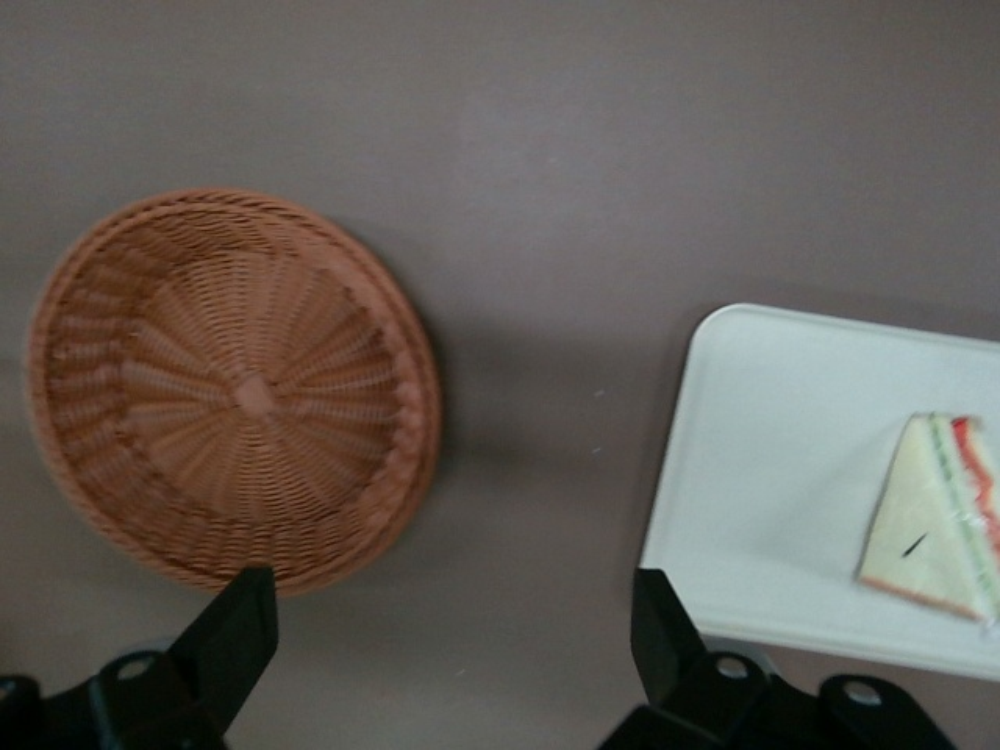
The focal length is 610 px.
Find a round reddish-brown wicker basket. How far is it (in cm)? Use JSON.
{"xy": [235, 394], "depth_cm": 46.0}
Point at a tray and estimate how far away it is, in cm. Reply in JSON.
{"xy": [797, 402], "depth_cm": 45.1}
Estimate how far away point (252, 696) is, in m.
0.537
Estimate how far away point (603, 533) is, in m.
0.485
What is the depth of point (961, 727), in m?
0.510
